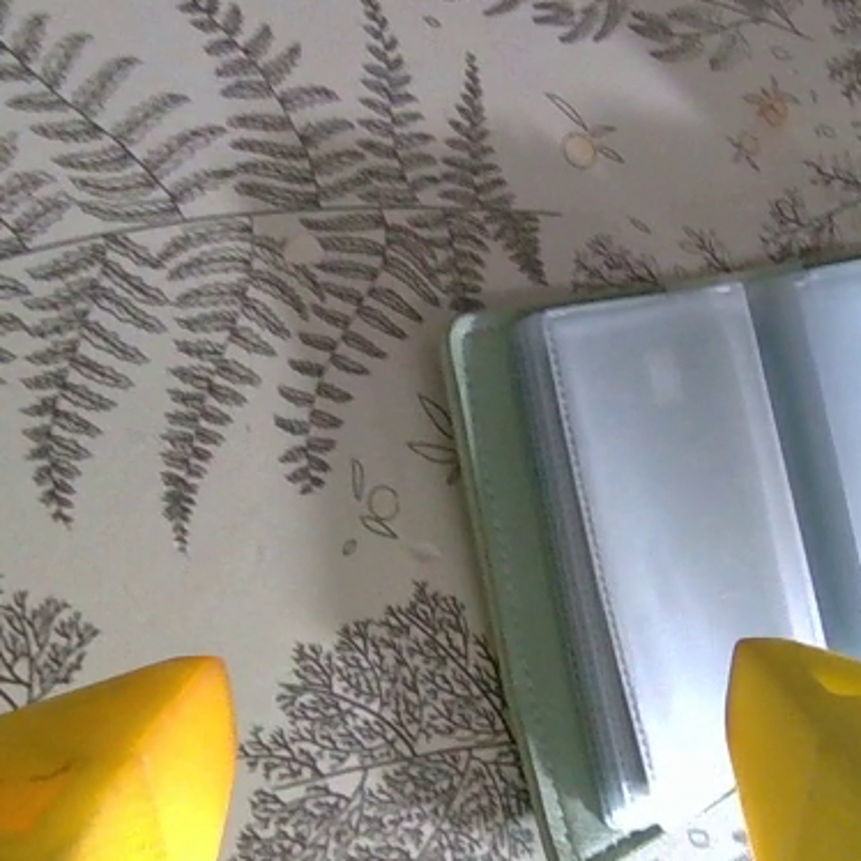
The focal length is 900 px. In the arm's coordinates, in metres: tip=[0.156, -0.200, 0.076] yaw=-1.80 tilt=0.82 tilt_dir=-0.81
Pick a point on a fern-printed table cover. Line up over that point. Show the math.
Fern-printed table cover: at (141, 125)
Going straight down, the gripper lands at: (286, 642)
Error right in the picture ≈ -0.028 m
Error up in the picture ≈ 0.085 m
Picture right, in the arm's axes = (cos(yaw), sin(yaw)) = (cos(-1.80), sin(-1.80)) = (-0.227, -0.974)
Picture up, in the arm's axes = (-sin(yaw), cos(yaw)) = (0.974, -0.227)
Move = error right × picture right + error up × picture up = -0.028 × (-0.227, -0.974) + 0.085 × (0.974, -0.227) = (0.089, 0.008) m
Target = tip + move = (0.156, -0.200) + (0.089, 0.008) = (0.245, -0.192) m
Distance to move = √(0.089² + 0.008²) = 0.089 m
Lined up before moving (within 0.02 m)? 0.089 ≥ 0.02, so no
